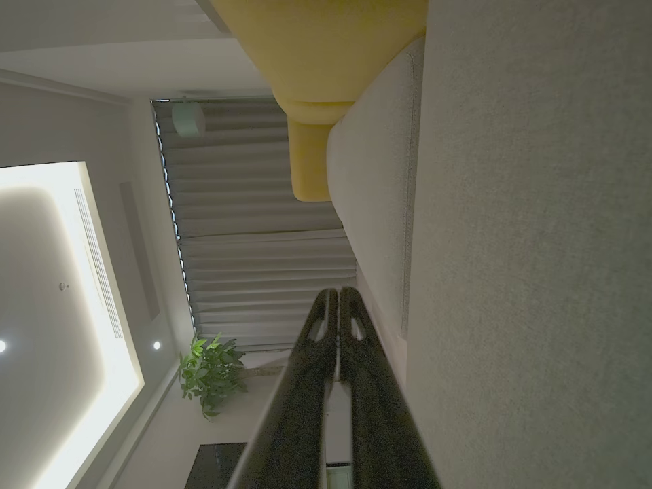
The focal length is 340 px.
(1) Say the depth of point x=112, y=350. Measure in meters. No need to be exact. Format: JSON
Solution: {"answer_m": 3.0}
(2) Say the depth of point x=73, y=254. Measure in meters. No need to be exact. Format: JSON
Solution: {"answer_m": 2.7}
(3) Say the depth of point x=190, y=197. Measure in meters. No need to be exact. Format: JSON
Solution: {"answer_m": 3.7}
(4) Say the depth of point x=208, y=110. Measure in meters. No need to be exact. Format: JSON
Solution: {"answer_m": 3.5}
